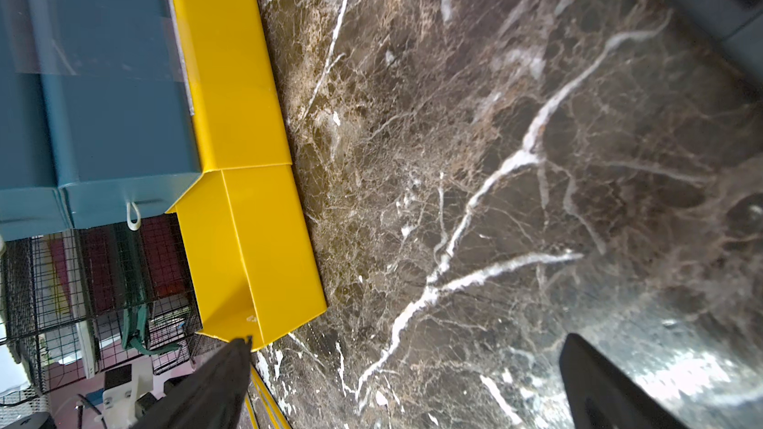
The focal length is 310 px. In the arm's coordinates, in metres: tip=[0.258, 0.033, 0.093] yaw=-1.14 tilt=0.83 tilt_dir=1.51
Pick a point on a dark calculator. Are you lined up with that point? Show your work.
Dark calculator: at (745, 1)
Where the gripper would land if it went straight down: (516, 275)
Offset right in the image ≈ 0.067 m
Offset up in the image ≈ 0.096 m
Image right, in the arm's axes = (cos(yaw), sin(yaw)) = (cos(-1.14), sin(-1.14)) = (0.418, -0.909)
Image up, in the arm's axes = (-sin(yaw), cos(yaw)) = (0.909, 0.418)
Move = offset right * image right + offset up * image up = 0.067 * (0.418, -0.909) + 0.096 * (0.909, 0.418) = (0.115, -0.021) m
New position = tip + move = (0.258, 0.033) + (0.115, -0.021) = (0.373, 0.012) m
Length of the move = sqrt(0.115^2 + (-0.021)^2) = 0.117 m
Lined up (within 0.02 m)? 0.117 >= 0.02, so no
